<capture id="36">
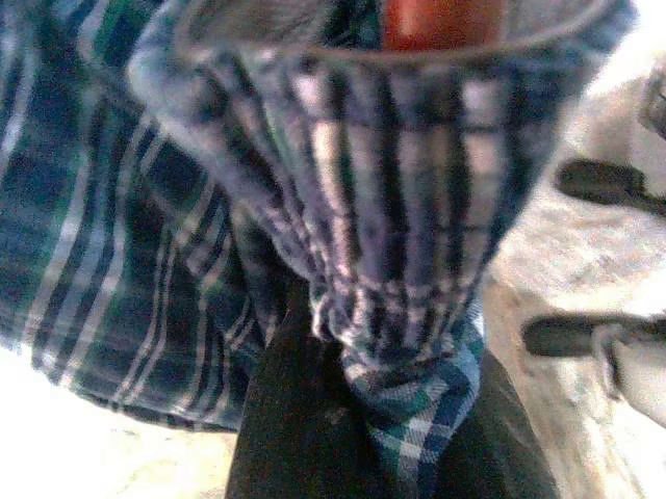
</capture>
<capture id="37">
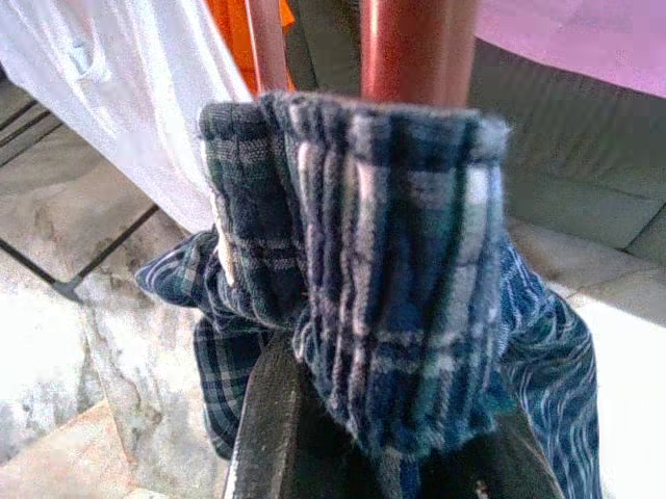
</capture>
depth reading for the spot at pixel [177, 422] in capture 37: 81.3 cm.
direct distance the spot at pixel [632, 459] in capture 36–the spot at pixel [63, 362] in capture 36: 76.5 cm.
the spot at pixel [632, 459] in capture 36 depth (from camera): 61.2 cm.
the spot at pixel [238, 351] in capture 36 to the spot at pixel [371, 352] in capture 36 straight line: 4.8 cm.
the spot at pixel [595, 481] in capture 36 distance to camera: 62.3 cm.
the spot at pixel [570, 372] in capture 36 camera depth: 63.7 cm.
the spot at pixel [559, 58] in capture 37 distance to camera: 57.7 cm.
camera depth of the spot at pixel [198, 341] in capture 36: 10.0 cm.
